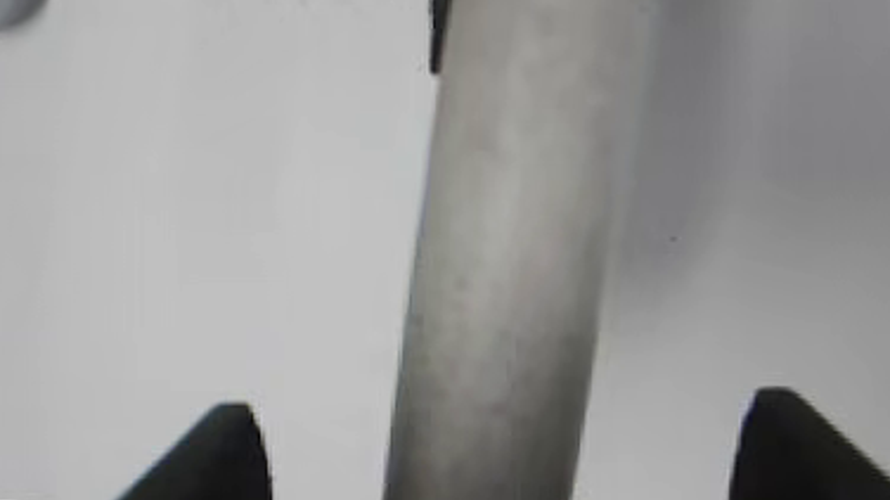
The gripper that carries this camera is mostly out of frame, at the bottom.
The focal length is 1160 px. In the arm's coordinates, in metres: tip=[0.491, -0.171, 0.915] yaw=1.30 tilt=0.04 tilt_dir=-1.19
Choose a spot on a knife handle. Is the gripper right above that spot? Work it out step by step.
Knife handle: pixel (512, 268)
Where the gripper would land: (504, 494)
Error right in the image ≈ 0.001 m
Error up in the image ≈ 0.029 m
Image right, in the arm's axes = (cos(yaw), sin(yaw)) = (cos(1.30), sin(1.30)) = (0.267, 0.964)
Image up, in the arm's axes = (-sin(yaw), cos(yaw)) = (-0.964, 0.267)
Move = error right × image right + error up × image up = 0.001 × (0.267, 0.964) + 0.029 × (-0.964, 0.267) = (-0.028, 0.009) m
New position = tip + move = (0.491, -0.171) + (-0.028, 0.009) = (0.463, -0.162) m
Distance to move = √((-0.028)² + 0.009²) = 0.029 m
Lined up (within 0.02 m)? 0.029 ≥ 0.02, so no
